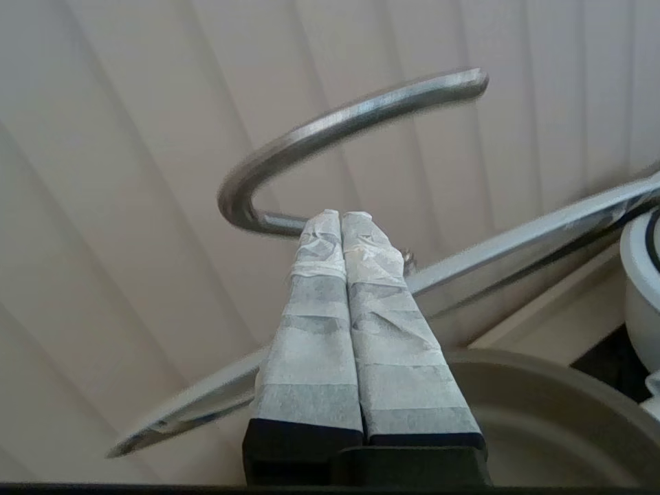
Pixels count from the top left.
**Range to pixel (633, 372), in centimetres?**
47.7 cm

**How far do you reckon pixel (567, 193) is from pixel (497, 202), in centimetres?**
11.0 cm

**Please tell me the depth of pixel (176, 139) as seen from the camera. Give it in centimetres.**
30.6 cm

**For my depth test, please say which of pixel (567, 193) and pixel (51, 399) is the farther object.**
pixel (567, 193)

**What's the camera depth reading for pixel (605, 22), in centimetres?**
44.9 cm

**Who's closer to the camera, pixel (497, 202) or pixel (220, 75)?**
pixel (220, 75)

